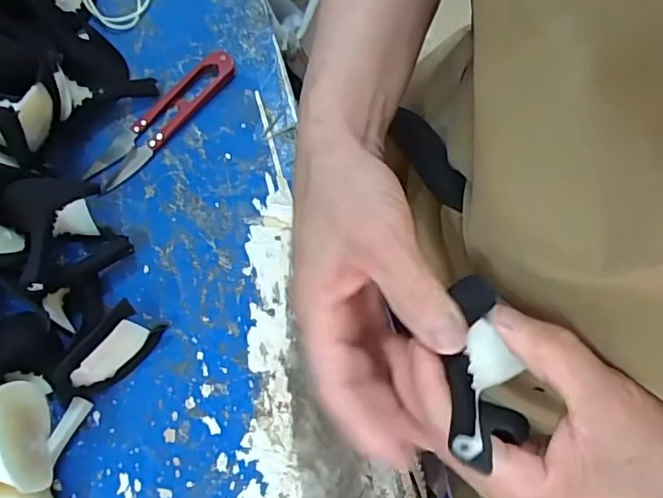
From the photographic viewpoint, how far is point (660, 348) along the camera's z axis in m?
0.202

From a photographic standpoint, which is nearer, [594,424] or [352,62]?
[594,424]

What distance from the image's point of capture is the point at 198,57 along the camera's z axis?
0.357 m

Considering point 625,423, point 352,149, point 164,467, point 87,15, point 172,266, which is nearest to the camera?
point 625,423

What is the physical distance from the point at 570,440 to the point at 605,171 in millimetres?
101

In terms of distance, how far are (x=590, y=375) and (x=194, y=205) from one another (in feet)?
0.767

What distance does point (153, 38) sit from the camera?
0.362 meters

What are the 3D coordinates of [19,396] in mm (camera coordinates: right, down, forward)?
(-150, 71, 259)

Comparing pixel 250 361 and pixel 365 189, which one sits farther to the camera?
pixel 250 361

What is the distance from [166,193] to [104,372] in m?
0.111

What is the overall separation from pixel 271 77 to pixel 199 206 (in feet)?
0.320

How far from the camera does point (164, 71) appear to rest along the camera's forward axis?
355mm

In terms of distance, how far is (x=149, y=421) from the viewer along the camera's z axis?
0.296 metres

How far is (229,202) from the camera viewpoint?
32.9 cm

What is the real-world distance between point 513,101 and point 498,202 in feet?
0.143

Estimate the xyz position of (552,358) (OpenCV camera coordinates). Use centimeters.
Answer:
(8.6, 4.2, 20.9)

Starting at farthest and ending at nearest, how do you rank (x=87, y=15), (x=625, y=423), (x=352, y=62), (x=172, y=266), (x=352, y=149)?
(x=87, y=15), (x=172, y=266), (x=352, y=62), (x=352, y=149), (x=625, y=423)

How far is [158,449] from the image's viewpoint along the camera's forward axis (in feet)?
0.960

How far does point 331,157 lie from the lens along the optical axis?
237 millimetres

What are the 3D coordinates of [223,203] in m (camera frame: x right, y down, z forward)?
(-0.066, -0.028, 0.329)

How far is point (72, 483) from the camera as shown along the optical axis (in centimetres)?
28.9

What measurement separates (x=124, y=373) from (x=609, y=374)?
0.796 feet

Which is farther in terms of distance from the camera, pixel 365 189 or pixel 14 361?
pixel 14 361
